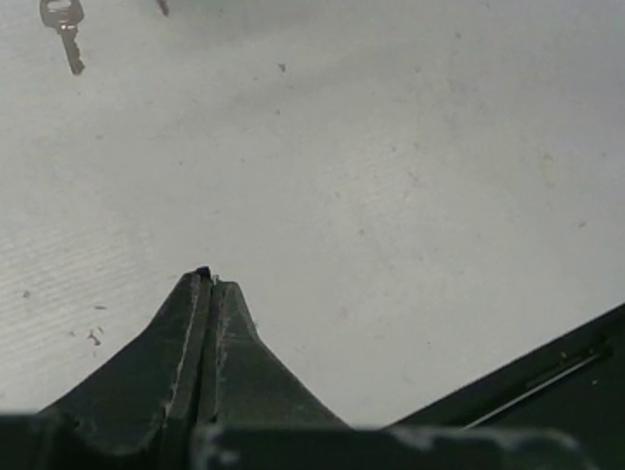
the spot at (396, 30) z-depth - 45.8cm
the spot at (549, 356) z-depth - 44.0cm
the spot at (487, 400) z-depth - 42.0cm
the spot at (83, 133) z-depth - 37.3cm
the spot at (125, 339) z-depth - 35.6cm
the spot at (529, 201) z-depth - 46.0cm
